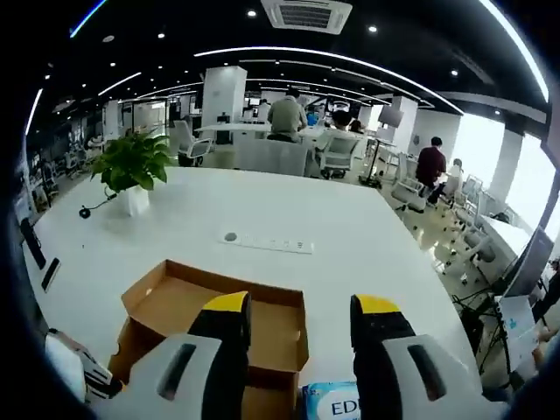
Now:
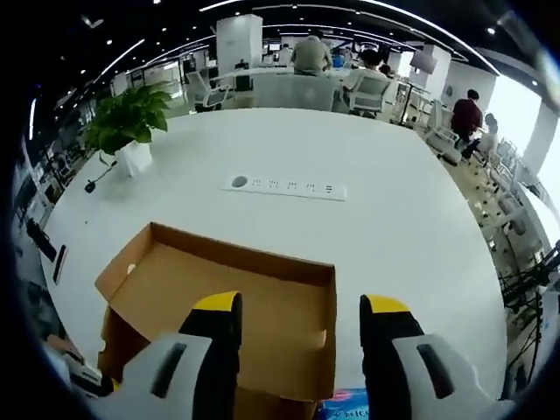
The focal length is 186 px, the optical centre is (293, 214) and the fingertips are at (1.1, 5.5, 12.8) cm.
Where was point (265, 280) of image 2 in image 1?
[255, 303]
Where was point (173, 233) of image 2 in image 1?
[184, 268]
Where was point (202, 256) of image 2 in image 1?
[205, 286]
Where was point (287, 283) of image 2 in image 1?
[270, 305]
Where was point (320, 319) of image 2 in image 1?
[295, 325]
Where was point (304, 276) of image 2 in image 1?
[282, 299]
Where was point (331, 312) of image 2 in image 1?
[302, 321]
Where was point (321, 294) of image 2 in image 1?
[294, 311]
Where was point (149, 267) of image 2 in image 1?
[163, 292]
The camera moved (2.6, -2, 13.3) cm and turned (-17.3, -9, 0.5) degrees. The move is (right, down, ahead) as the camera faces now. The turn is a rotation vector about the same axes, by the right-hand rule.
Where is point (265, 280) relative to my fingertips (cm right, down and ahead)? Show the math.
In image 1: (255, 303)
Lens distortion: too large to triangulate
Depth by eye ≈ 23.6 cm
Right of the camera ≈ -3.8 cm
Down from the camera ≈ 8.9 cm
Offset = (right, down, depth) - fingertips = (-3.8, 8.9, 23.6) - (1.1, 5.5, 12.8) = (-4.9, 3.4, 10.8) cm
Would the fingertips close on that exact spot? no
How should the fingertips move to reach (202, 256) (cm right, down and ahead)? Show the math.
In image 1: (205, 286)
Lens distortion: too large to triangulate
Depth by eye ≈ 24.9 cm
Right of the camera ≈ -13.7 cm
Down from the camera ≈ 6.3 cm
Offset = (right, down, depth) - fingertips = (-13.7, 6.3, 24.9) - (1.1, 5.5, 12.8) = (-14.8, 0.8, 12.1) cm
Would the fingertips close on that exact spot? no
